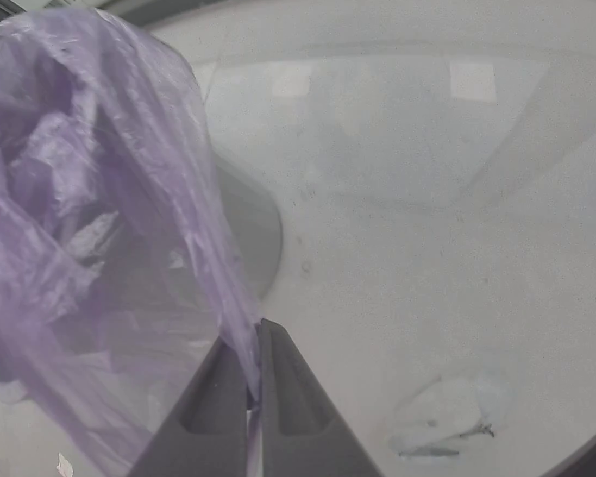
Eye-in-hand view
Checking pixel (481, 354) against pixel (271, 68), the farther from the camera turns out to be pixel (271, 68).
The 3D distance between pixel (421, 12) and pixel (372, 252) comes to 29.3 cm.
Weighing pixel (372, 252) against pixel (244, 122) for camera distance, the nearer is pixel (372, 252).
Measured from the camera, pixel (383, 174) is 27.3 cm away.
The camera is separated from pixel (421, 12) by 26.4 cm.
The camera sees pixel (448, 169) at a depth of 25.2 cm.
